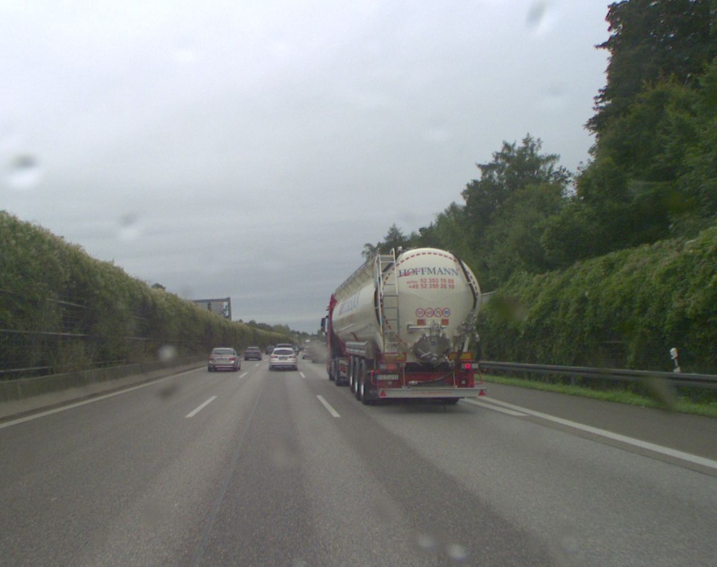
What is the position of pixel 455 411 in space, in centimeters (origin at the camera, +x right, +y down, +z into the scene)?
(204, 286, 1402)

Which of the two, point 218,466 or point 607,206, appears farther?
point 607,206

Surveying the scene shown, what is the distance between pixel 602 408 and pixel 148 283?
24109 millimetres

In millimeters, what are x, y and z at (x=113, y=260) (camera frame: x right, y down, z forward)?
(-10687, -967, 25513)

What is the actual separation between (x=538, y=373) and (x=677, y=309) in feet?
35.2

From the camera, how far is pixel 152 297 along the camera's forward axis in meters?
30.5

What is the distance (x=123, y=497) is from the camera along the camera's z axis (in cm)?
592

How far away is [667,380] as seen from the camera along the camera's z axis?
641 inches

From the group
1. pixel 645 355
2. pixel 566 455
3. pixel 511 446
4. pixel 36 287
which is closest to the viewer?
pixel 566 455

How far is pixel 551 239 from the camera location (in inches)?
1012

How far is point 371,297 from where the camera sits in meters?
14.7

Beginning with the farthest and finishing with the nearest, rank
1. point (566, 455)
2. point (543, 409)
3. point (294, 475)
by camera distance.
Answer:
point (543, 409) → point (566, 455) → point (294, 475)

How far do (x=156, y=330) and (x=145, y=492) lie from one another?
27972mm

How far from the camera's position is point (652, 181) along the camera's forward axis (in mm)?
22711

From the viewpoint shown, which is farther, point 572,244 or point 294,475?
point 572,244

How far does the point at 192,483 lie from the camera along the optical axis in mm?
6424

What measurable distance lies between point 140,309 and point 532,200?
2389 cm

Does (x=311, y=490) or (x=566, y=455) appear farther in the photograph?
(x=566, y=455)

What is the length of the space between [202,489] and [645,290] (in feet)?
54.6

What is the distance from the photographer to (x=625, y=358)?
21947 mm

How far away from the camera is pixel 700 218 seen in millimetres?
19295

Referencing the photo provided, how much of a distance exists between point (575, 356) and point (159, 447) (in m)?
19.0

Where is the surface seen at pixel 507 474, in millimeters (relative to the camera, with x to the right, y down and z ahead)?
(1660, 2206, 7333)
